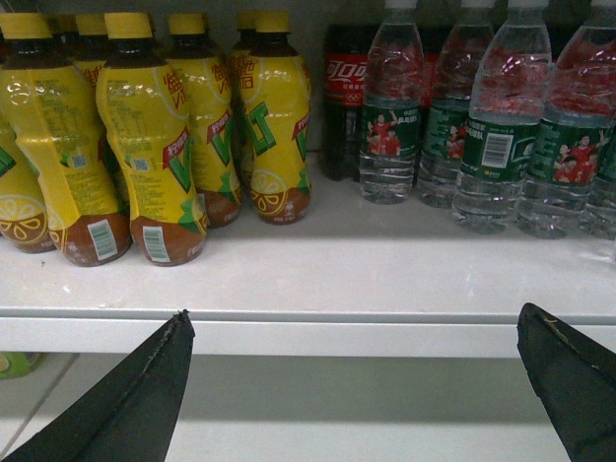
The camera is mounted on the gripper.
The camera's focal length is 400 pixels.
1. depth of the yellow tea bottles at (152, 143)
Measure in cm.
30.7
2. Could you work out the distance between the point at (526, 230) and the shelf at (318, 266)? Measure in cm.
22.7
3. Can you estimate how far the yellow tea bottles at (152, 143) is from the point at (555, 363)? Measure in cm.
29.8
4. Check whether the distance from the camera to the point at (261, 347) is below 80 centimetres.
Yes
5. Estimate the camera's range to the shelf at (318, 266). Measure in cm.
36.8
6. I want to know how far the point at (150, 124) is from the camera. Measure in cm.
30.0
